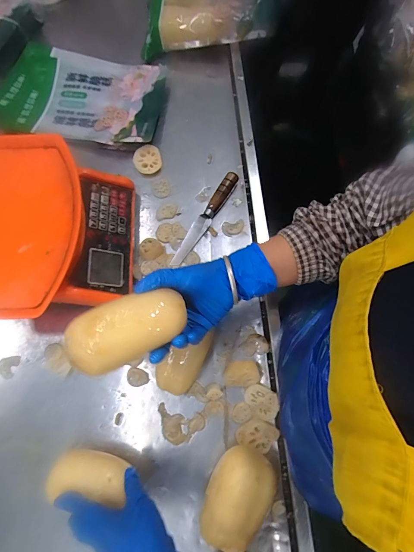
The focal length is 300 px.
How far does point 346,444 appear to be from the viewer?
204mm

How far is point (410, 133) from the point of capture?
662mm

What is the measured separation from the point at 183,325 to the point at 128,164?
40.7 cm

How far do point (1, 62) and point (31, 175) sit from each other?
0.409 metres

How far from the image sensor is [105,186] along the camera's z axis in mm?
519

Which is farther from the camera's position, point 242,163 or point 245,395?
point 242,163

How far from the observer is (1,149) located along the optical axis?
1.527ft

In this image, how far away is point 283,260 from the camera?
35.9cm

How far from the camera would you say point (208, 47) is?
25.24 inches

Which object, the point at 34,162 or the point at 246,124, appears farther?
the point at 246,124

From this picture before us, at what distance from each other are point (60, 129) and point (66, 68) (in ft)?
0.531

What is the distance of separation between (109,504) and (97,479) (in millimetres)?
35

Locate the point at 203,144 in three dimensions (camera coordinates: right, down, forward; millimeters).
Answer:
(-7, -267, 605)

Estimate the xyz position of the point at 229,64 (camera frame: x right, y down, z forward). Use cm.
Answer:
(4.8, -45.4, 63.9)

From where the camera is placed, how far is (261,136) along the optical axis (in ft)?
3.368

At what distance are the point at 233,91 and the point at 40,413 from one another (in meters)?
0.700

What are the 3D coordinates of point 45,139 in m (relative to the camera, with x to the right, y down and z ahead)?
(-0.257, -0.218, 0.475)

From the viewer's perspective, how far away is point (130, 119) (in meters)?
0.598

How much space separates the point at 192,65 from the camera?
665mm

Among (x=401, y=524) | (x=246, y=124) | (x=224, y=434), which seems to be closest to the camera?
(x=401, y=524)

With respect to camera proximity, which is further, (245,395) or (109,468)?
(245,395)

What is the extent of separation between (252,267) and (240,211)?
23.1 centimetres

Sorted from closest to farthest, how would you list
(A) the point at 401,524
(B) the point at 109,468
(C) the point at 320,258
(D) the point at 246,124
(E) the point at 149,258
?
(A) the point at 401,524 < (C) the point at 320,258 < (B) the point at 109,468 < (E) the point at 149,258 < (D) the point at 246,124
